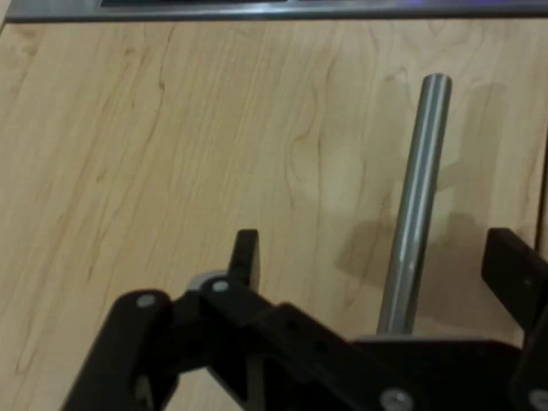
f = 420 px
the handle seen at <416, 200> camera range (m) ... 0.150
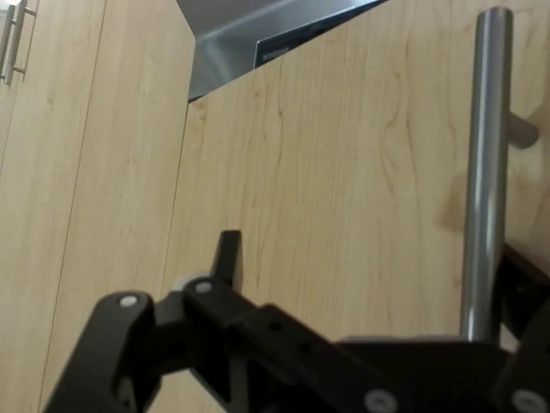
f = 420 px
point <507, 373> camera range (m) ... 0.076
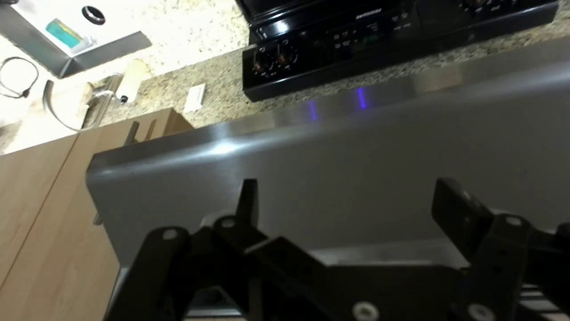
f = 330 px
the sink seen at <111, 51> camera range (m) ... 1.307
